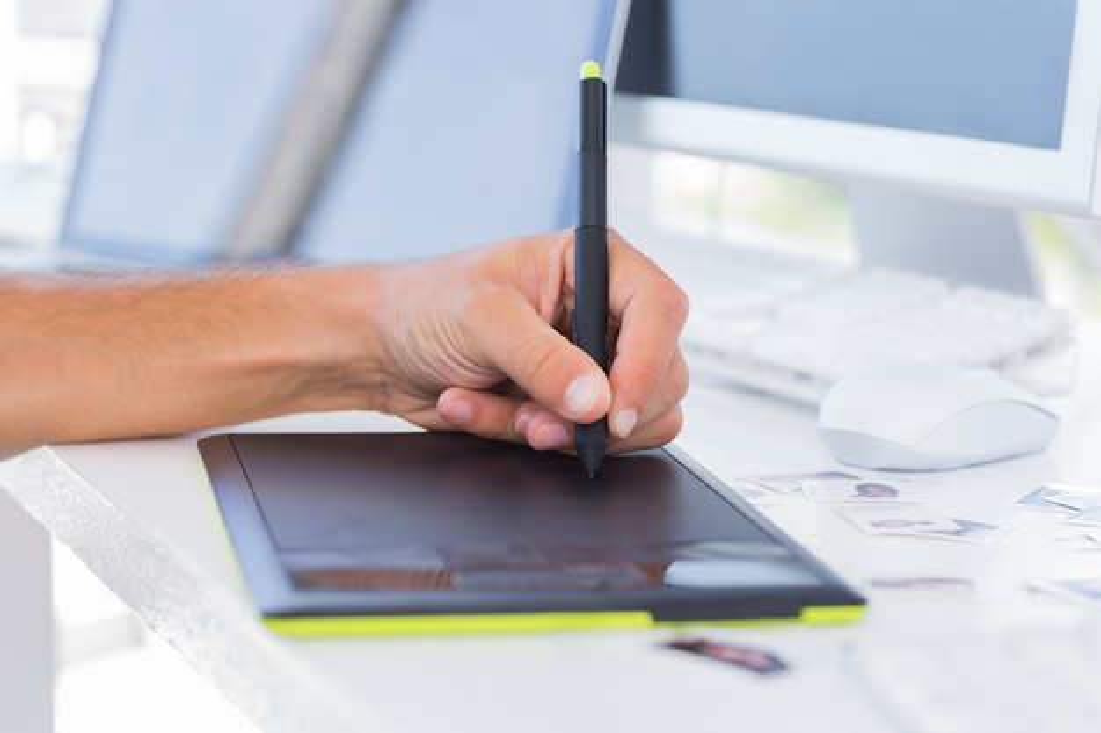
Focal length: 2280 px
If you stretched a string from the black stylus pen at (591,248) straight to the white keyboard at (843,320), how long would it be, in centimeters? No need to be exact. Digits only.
26
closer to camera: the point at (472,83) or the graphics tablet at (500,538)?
graphics tablet at (500,538)
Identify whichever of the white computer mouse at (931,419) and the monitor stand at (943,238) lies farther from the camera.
monitor stand
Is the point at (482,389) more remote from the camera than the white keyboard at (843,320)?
No
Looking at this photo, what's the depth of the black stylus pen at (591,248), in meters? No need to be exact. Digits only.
0.96
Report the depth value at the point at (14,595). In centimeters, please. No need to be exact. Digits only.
125
